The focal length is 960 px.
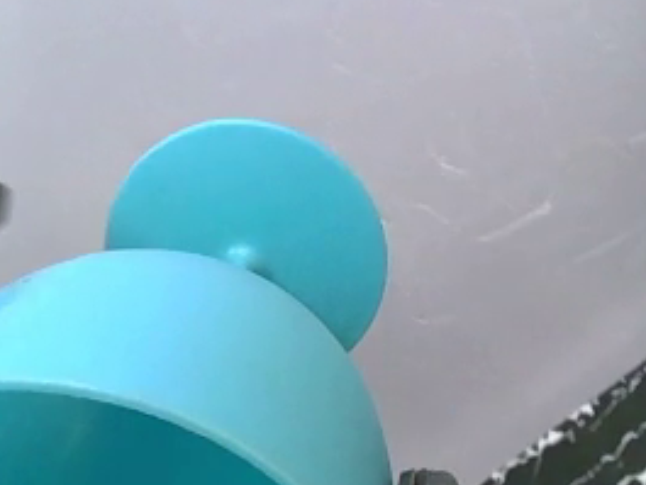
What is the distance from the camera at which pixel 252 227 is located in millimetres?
253

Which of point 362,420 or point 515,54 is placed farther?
point 515,54

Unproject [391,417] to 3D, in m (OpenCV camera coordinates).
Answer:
(0.051, 0.131, 0.710)

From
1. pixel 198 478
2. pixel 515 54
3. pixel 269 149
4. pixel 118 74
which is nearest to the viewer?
pixel 198 478

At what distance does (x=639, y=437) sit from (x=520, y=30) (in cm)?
28.7

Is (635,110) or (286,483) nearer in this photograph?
(286,483)

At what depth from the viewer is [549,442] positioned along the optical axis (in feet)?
2.275

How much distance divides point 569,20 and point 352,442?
22.30 inches

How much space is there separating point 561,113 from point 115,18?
0.957 feet

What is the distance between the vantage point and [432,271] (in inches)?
26.72

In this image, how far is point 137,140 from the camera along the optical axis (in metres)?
0.612

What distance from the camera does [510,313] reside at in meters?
0.701

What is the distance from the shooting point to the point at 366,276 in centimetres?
25.7

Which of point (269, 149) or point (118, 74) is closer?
point (269, 149)

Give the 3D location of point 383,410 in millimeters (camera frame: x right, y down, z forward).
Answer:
(45, 125, 707)

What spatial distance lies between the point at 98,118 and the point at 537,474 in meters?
0.380

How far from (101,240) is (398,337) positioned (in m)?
0.213

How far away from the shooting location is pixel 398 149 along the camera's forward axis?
646 millimetres

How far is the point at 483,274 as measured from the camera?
68.7 cm

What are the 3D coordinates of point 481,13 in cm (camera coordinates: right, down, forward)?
(10.2, -14.4, 62.8)

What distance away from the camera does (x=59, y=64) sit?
1.938 feet

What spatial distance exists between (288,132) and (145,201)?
0.041 metres

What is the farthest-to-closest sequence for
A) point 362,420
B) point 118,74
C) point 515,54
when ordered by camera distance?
point 515,54 → point 118,74 → point 362,420
